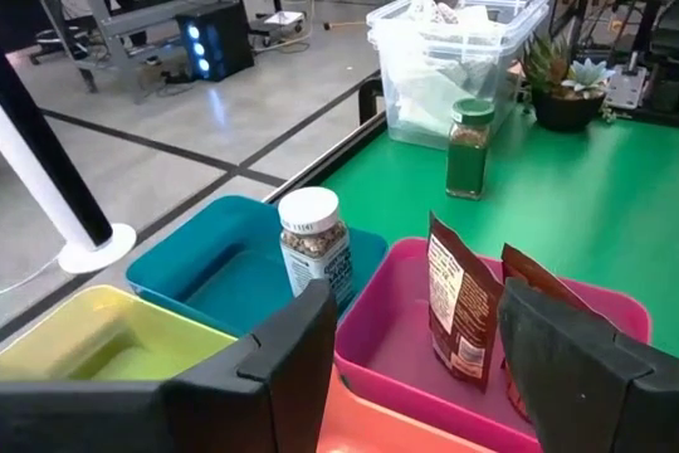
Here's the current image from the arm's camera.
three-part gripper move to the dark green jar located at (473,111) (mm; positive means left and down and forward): -87, -27, 345
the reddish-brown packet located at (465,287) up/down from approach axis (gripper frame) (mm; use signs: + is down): 62
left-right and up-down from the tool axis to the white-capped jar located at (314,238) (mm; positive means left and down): 58, 54
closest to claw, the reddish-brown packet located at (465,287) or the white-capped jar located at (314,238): reddish-brown packet
